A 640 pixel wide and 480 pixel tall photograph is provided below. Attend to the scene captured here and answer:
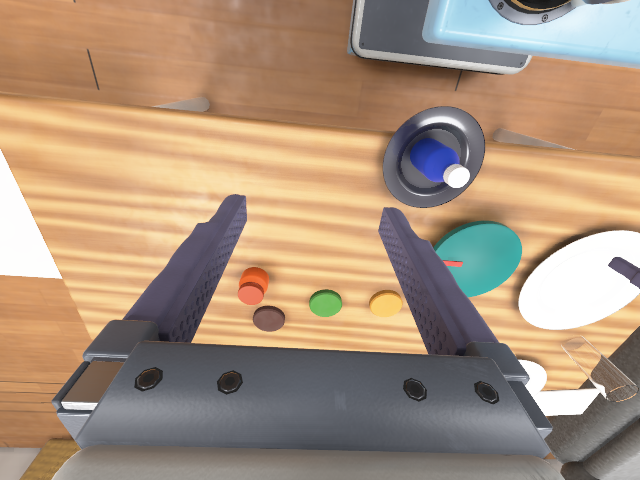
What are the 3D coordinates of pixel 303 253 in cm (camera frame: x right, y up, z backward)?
(-3.4, -2.8, -57.8)

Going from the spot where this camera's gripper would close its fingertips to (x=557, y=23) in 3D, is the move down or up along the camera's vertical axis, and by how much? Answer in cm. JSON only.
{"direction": "up", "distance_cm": 19.8}

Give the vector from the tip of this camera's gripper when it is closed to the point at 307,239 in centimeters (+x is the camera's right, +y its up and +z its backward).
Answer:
(-2.2, -1.5, -39.3)

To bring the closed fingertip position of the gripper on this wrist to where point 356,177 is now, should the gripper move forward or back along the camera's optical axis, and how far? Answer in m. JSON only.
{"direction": "forward", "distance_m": 0.329}

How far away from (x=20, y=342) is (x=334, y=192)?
2.428m

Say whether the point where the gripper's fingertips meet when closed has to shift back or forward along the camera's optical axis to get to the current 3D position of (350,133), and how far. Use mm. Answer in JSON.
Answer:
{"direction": "forward", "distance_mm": 291}

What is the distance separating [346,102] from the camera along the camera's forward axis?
1.100 m

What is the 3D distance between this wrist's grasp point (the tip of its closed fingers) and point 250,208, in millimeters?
380

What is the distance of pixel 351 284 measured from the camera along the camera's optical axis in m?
0.623

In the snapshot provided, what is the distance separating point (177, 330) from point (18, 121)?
0.604 m

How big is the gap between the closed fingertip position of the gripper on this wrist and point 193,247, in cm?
7.7

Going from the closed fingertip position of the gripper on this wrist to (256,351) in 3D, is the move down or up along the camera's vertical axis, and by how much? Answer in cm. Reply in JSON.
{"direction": "down", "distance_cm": 4.0}

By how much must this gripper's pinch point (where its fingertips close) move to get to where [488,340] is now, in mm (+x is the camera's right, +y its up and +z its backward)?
(53, -46, 85)

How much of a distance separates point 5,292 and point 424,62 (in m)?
2.360

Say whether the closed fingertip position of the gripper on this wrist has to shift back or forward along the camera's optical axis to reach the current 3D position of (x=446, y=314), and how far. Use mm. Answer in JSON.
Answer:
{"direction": "back", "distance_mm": 76}

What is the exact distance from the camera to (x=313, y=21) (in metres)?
0.968

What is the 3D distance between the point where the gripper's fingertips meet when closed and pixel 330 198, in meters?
0.354

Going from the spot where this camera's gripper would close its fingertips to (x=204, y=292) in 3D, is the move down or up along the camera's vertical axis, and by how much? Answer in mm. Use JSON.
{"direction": "down", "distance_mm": 35}

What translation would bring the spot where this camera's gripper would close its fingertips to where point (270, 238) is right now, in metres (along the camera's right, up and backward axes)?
(-0.096, -0.013, -0.390)

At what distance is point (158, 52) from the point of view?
100.5cm
